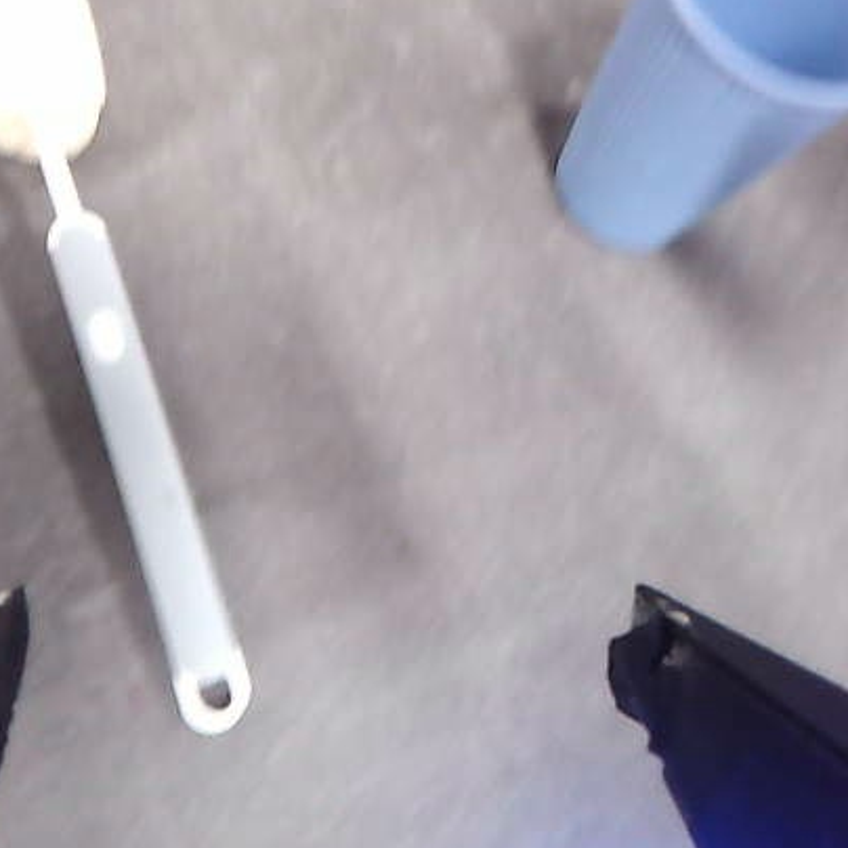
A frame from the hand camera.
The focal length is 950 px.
If the cup were pushed a little toward the right edge of the frame, would it get farther from the centre?
Yes
Which way must the camera pan, right or left, for the handle to leave the frame without ever passing the middle?
Right
If the cup gets towed away from the middle of the image, which side goes last, right or left?
Left
